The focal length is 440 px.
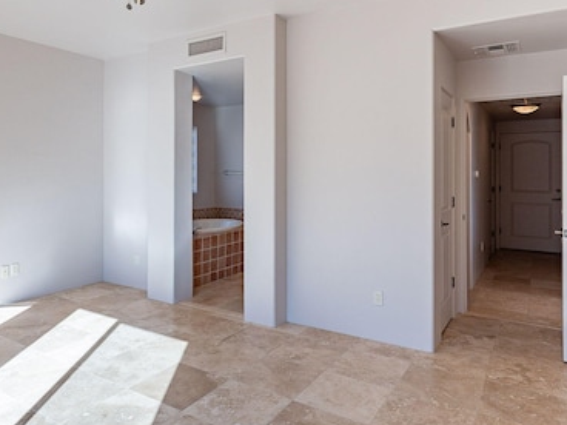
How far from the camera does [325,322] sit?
149 inches

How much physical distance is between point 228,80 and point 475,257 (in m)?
3.59

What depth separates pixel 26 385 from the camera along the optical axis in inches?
107

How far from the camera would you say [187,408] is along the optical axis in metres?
2.52

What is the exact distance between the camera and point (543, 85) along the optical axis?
3.84 m

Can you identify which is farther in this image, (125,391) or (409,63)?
(409,63)

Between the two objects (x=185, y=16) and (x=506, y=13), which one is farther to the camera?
(x=185, y=16)

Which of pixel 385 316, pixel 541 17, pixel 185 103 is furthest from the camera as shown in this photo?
pixel 185 103

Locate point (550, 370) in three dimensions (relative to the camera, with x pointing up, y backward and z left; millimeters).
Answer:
(-1031, -3167, -1765)

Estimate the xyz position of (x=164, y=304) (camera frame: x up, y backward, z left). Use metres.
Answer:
(-0.91, -4.43, 1.21)

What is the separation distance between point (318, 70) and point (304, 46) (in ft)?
0.82

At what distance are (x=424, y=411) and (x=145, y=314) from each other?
8.32 feet

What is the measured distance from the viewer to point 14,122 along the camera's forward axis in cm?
416

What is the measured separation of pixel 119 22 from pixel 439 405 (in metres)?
3.80

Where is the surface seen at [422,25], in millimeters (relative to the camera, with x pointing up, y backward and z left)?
(1396, -3194, -1026)

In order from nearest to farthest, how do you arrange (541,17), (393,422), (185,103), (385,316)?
1. (393,422)
2. (541,17)
3. (385,316)
4. (185,103)

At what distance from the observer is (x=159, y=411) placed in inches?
98.0

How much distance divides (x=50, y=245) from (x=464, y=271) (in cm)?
430

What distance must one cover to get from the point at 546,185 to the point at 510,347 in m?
5.15

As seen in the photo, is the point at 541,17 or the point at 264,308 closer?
the point at 541,17

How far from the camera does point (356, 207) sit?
11.7 feet

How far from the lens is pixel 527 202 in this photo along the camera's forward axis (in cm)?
785

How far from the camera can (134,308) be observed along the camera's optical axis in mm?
4245
